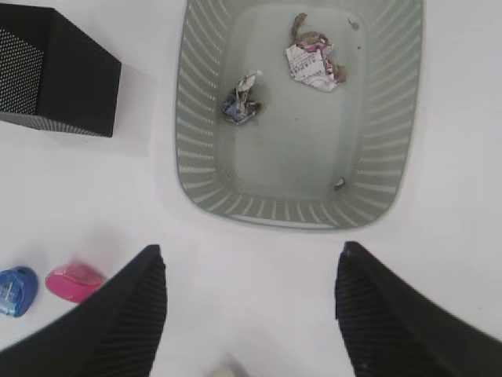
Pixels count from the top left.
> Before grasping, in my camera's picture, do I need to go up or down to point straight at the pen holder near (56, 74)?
up
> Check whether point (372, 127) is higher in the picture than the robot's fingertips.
yes
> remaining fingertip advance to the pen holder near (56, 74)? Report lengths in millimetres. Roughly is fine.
162
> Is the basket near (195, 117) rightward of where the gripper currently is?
no
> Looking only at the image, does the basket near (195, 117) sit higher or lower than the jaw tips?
higher
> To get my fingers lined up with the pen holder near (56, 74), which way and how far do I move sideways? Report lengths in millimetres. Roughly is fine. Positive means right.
-123
